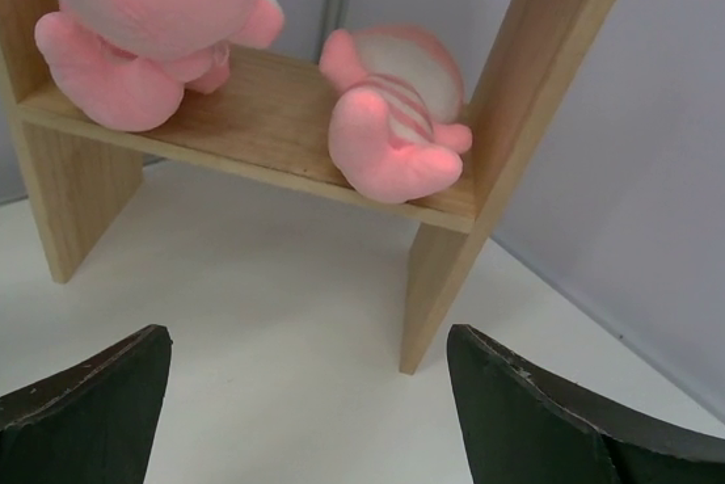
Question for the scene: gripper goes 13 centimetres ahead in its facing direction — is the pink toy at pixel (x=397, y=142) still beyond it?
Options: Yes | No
Yes
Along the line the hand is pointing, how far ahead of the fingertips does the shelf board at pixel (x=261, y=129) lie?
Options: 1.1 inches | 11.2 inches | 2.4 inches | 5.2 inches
11.2 inches
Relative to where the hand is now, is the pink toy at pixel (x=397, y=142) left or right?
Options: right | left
right
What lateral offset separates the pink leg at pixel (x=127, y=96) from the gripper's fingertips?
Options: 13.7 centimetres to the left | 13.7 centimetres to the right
13.7 centimetres to the left
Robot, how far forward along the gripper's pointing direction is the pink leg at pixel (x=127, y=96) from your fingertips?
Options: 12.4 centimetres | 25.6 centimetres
25.6 centimetres
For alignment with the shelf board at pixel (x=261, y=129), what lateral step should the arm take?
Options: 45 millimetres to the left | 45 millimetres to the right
45 millimetres to the left
